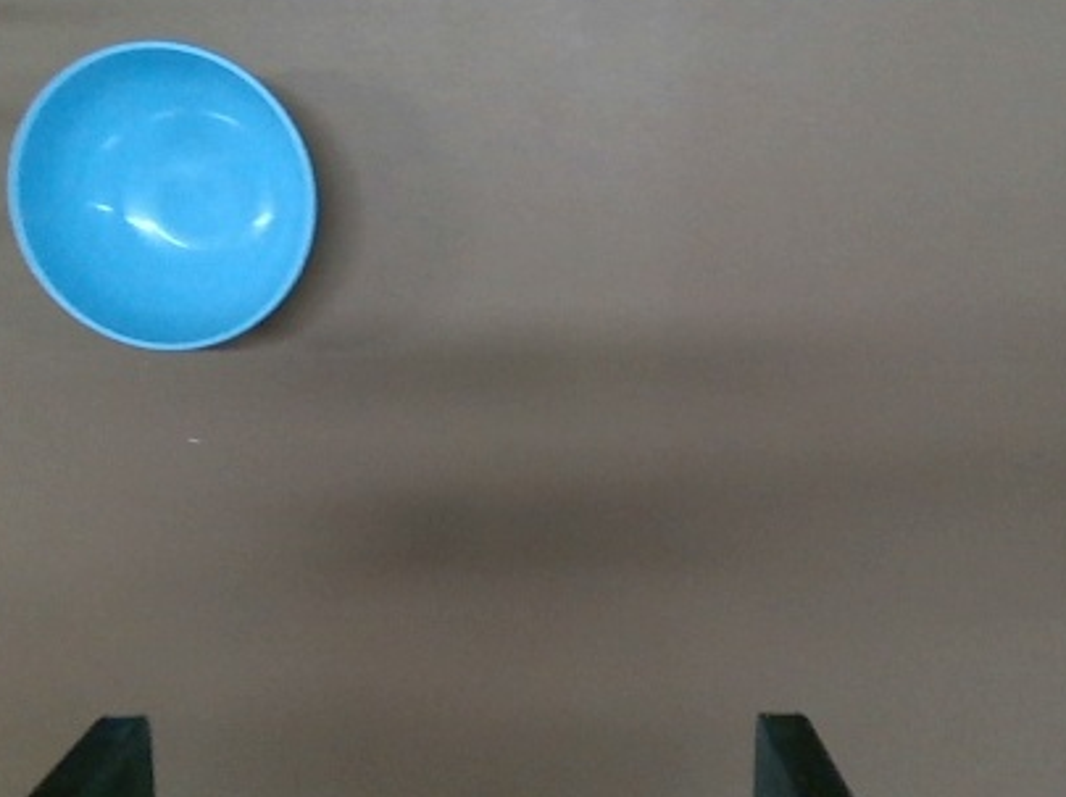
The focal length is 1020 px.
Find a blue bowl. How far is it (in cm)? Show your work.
Pixel: (159, 169)
Edges: (9, 195), (314, 195)
Size in pixels = 314 - 9 = 305 px
Physical size ~ 13.4 cm
Depth = focal length * physical size / size in pixels = 1020 * 13.4 / 305 = 44.8 cm
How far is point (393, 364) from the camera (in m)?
0.511
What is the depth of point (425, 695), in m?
0.543
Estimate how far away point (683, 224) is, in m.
0.498
